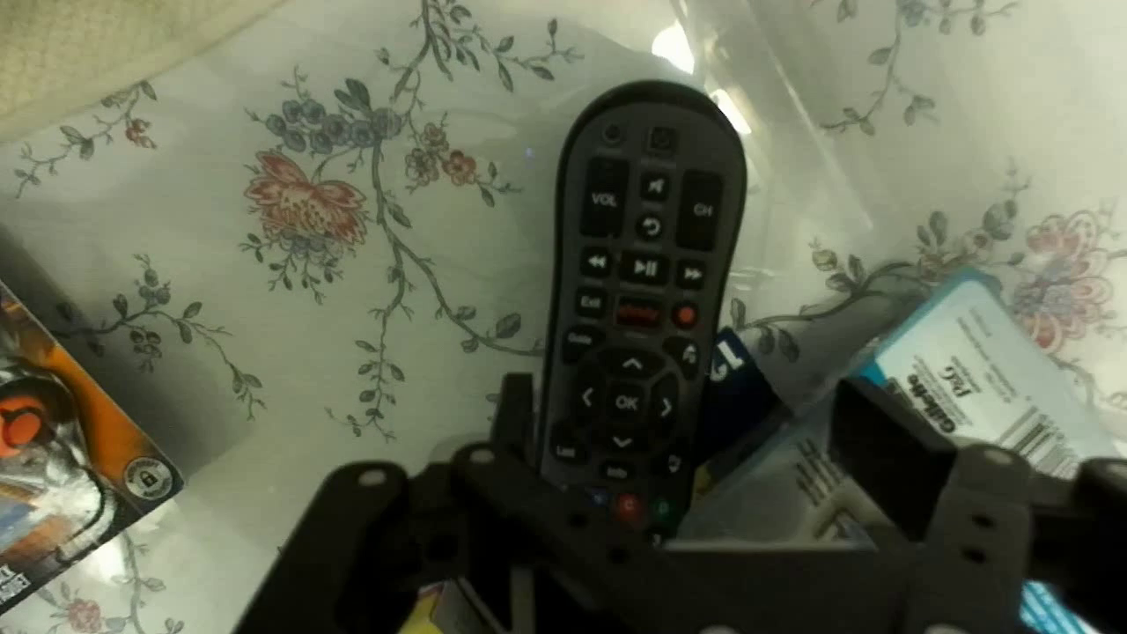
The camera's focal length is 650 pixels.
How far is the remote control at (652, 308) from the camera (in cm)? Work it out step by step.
Actual size ~ 4.6 cm
Edges: (552, 289), (717, 321)
Apparent size = sqrt((717 - 552)**2 + (321 - 289)**2) = 168 px
Depth = focal length * actual size / apparent size = 650 * 4.6 / 168 = 17.8 cm
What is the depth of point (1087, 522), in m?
0.109
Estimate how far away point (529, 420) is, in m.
0.141
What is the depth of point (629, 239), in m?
0.173
